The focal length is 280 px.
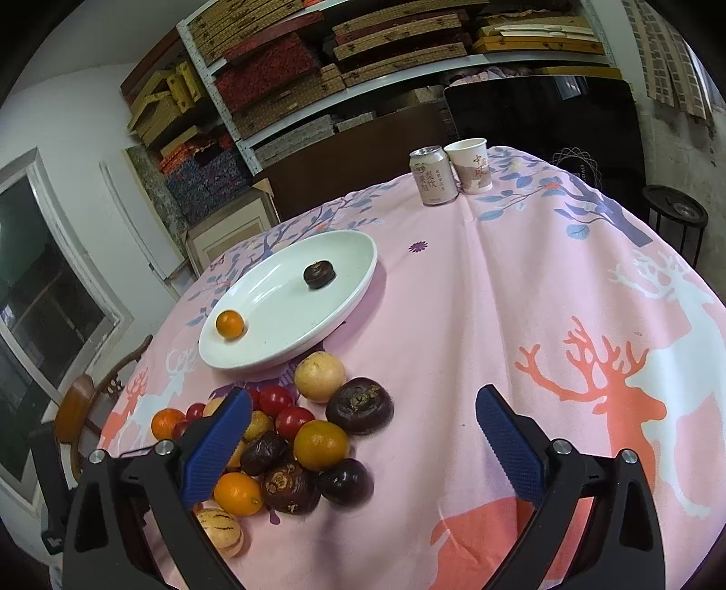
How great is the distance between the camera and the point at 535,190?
0.321 metres

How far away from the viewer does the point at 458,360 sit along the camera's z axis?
0.642 feet

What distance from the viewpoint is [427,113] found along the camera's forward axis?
2.979ft

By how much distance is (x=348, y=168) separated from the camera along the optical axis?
1083mm

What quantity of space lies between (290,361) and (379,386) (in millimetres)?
116

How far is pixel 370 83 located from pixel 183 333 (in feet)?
3.670

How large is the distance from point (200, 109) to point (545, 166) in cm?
164.0

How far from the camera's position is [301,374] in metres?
0.206

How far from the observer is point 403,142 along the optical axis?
3.264 feet

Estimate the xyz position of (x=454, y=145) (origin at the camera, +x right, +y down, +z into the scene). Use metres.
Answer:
(0.152, -0.280, 0.396)

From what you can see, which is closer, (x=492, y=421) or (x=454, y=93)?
(x=492, y=421)

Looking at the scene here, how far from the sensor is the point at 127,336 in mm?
993

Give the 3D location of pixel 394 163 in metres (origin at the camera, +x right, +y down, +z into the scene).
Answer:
(0.124, -0.612, 1.048)

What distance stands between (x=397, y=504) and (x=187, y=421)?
213 mm

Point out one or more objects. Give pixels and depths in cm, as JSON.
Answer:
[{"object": "drink can", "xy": [433, 176], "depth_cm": 38.9}]

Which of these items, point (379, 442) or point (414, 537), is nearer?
point (414, 537)

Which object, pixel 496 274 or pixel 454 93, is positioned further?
pixel 454 93

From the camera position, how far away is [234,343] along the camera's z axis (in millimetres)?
328
